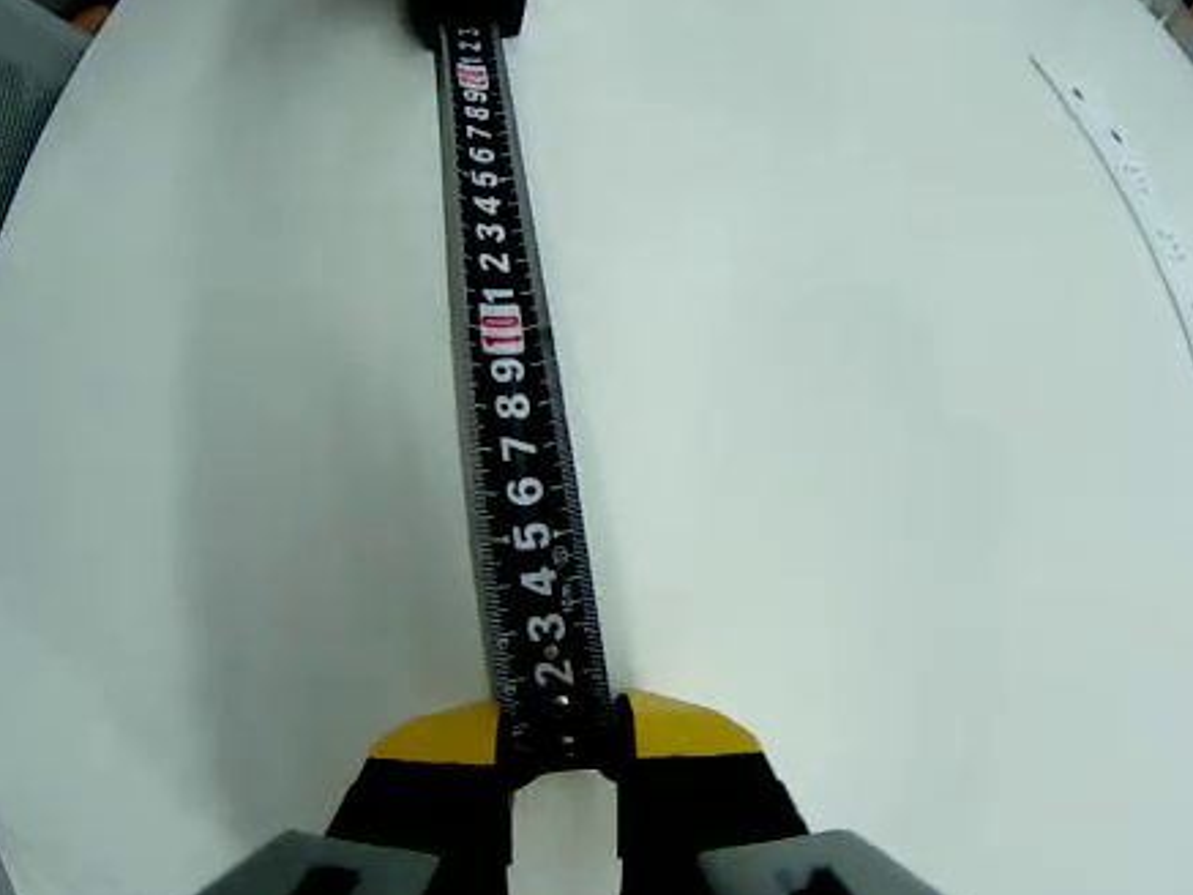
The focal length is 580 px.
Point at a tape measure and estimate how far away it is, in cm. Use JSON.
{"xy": [522, 492], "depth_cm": 12.6}
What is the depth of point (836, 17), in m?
0.193
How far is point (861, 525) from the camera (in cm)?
13.5
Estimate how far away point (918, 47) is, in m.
0.191
